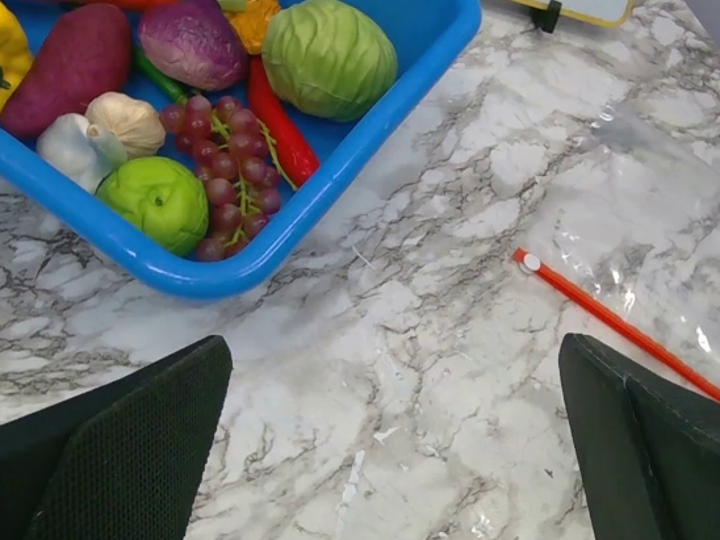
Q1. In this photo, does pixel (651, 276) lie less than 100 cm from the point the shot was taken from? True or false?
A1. true

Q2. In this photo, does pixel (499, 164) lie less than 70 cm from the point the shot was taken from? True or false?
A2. true

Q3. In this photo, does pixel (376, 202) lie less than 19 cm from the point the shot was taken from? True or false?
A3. false

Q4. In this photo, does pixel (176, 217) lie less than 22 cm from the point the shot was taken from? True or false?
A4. false

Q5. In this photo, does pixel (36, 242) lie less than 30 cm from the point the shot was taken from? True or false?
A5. false

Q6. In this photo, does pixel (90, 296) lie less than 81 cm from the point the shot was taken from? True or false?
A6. true

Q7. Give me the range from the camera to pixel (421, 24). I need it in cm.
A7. approx. 42.9 cm

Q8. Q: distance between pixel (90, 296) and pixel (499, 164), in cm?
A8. approx. 34.4 cm

